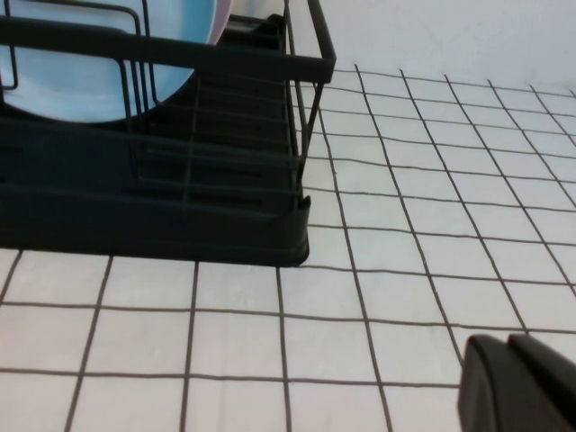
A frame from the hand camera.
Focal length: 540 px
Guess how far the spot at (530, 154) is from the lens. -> 20.2 inches
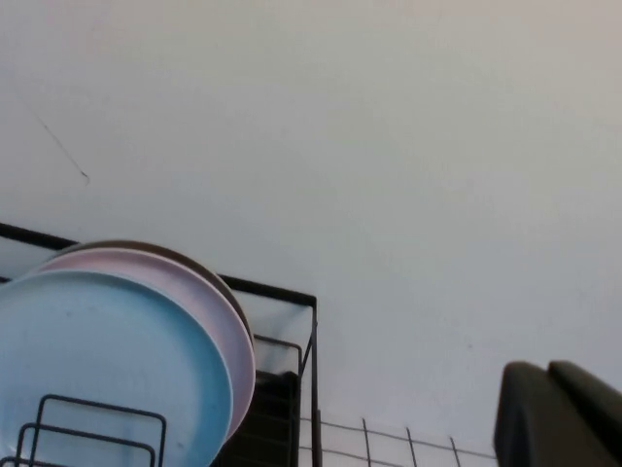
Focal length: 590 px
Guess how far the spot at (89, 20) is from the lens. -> 18.0 inches
